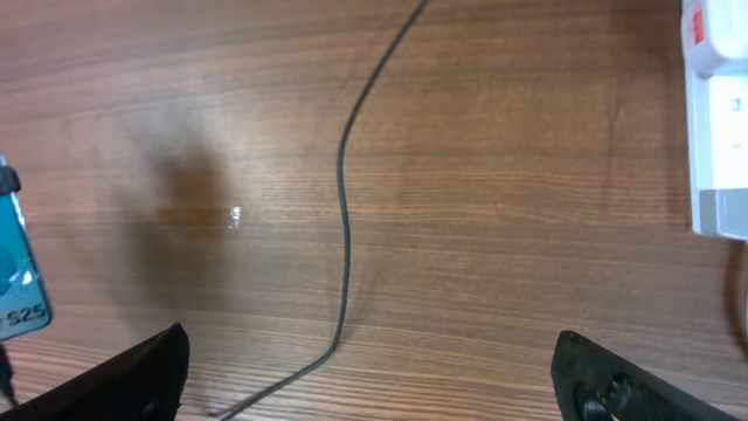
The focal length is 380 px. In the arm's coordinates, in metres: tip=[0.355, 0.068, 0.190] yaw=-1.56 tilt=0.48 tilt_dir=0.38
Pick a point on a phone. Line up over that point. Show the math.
Phone: pixel (25, 303)
Going straight down, the gripper lands at: (419, 259)
Offset right in the image ≈ -0.253 m
Offset up in the image ≈ -0.025 m
Image right, in the arm's axes = (cos(yaw), sin(yaw)) = (cos(-1.56), sin(-1.56)) = (0.011, -1.000)
Image up, in the arm's axes = (-sin(yaw), cos(yaw)) = (1.000, 0.011)
Move = offset right · image right + offset up · image up = -0.253 · (0.011, -1.000) + (-0.025) · (1.000, 0.011) = (-0.028, 0.253) m
Goal = tip + move = (0.355, 0.068) + (-0.028, 0.253) = (0.327, 0.321) m
Length of the move = √((-0.028)² + 0.253²) = 0.255 m
Lined up to begin with (within 0.02 m)? 0.255 ≥ 0.02, so no
